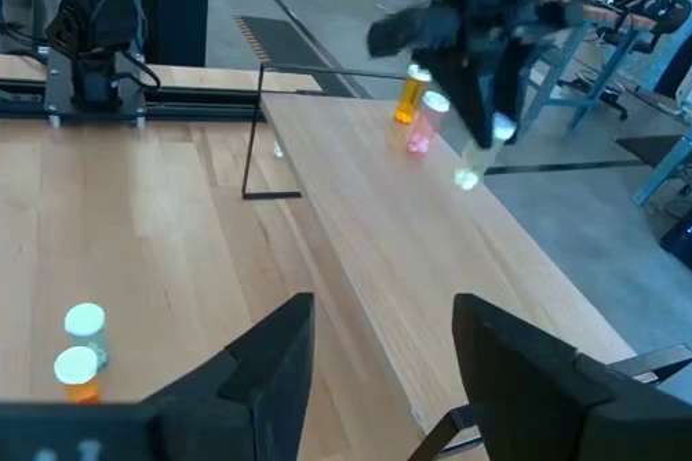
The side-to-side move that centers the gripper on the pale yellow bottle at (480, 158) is 10.6 cm to the right.
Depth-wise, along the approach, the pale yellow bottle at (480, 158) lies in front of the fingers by 27.1 cm.
